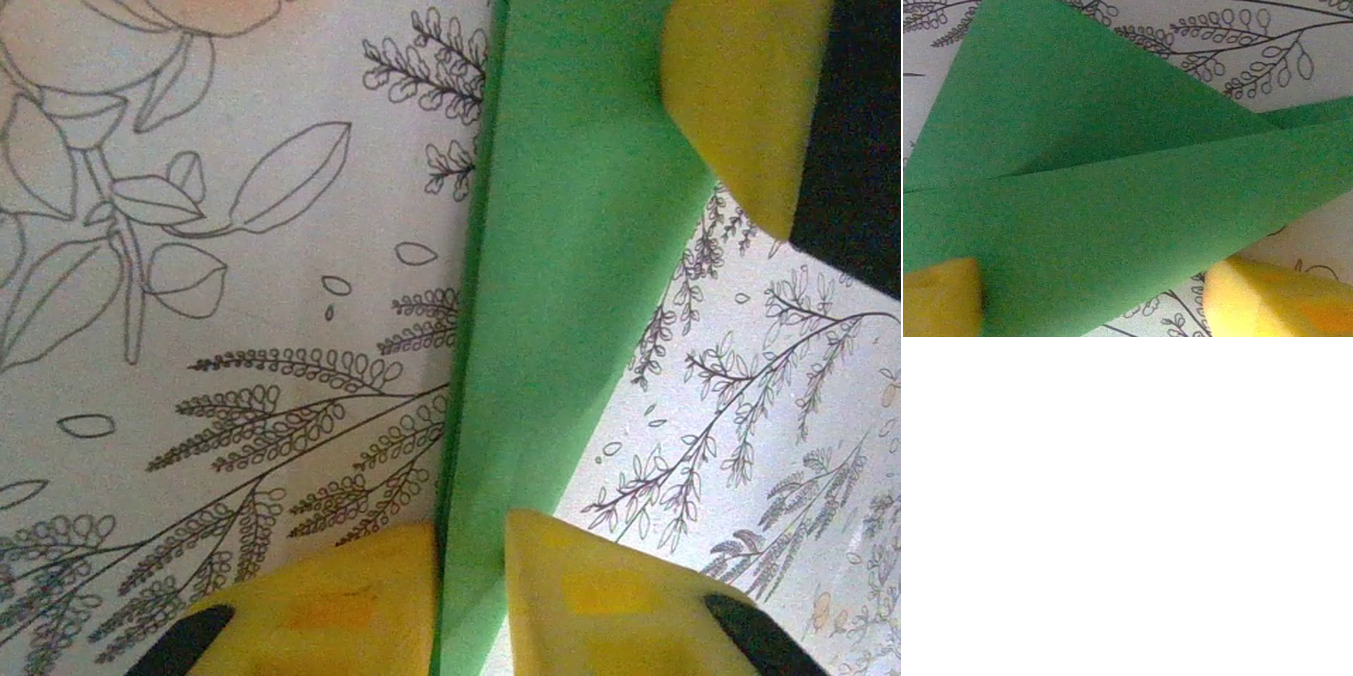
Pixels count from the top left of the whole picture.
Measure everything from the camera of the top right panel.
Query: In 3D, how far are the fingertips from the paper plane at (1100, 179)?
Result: 2.5cm
